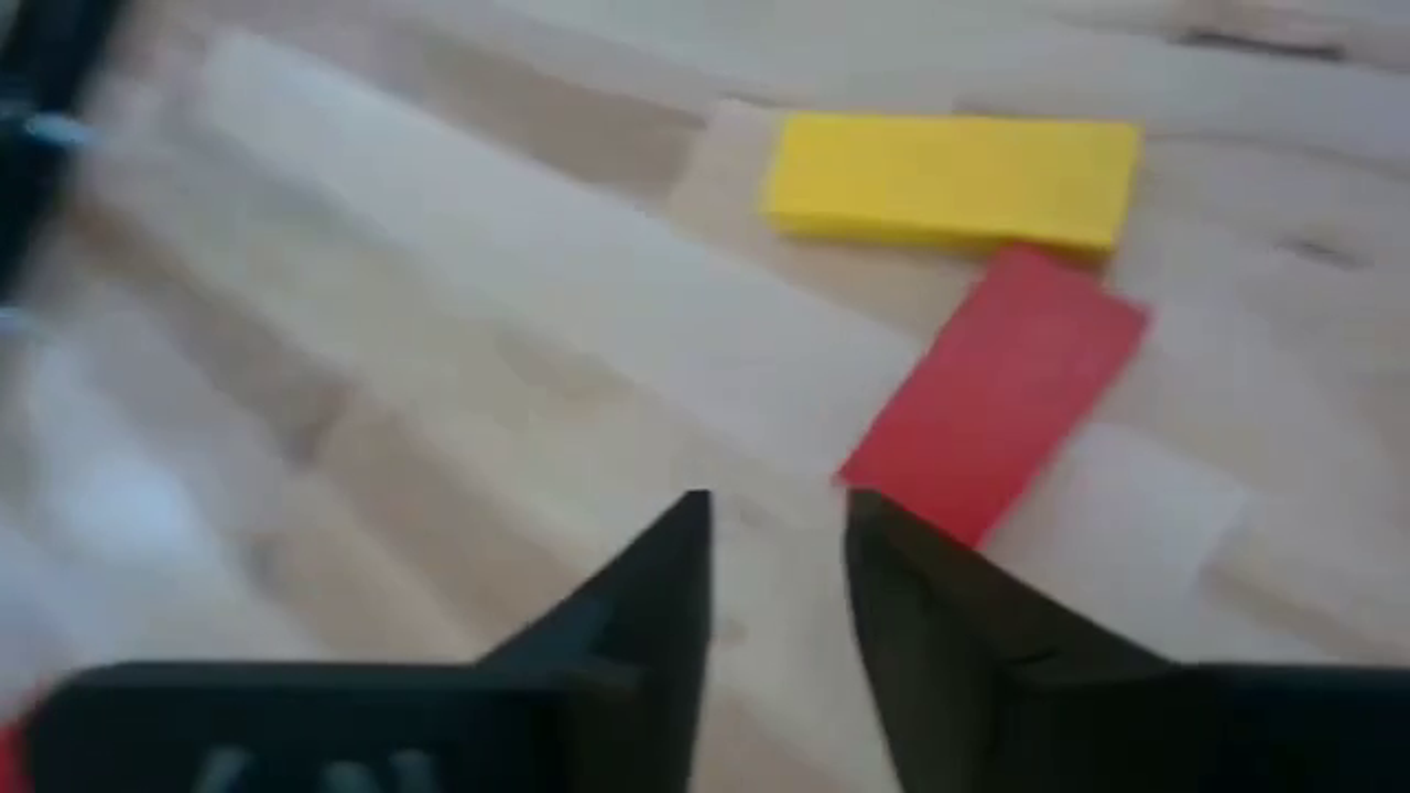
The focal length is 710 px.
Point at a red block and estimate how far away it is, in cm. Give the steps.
Location: (1036, 344)
Opposite edges: (931, 348), (1058, 442)
Apparent size = sqrt((1058 - 931)**2 + (442 - 348)**2) = 158 px
Physical size ~ 3.1 cm
Distance = focal length * physical size / apparent size = 710 * 3.1 / 158 = 13.9 cm
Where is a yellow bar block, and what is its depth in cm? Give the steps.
Location: (961, 183)
Opposite edges: (772, 171), (1128, 192)
Apparent size = sqrt((1128 - 772)**2 + (192 - 171)**2) = 357 px
Physical size ~ 7.6 cm
Distance = focal length * physical size / apparent size = 710 * 7.6 / 357 = 15.1 cm
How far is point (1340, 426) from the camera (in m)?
0.127
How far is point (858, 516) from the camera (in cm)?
9.7
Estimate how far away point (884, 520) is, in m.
0.091
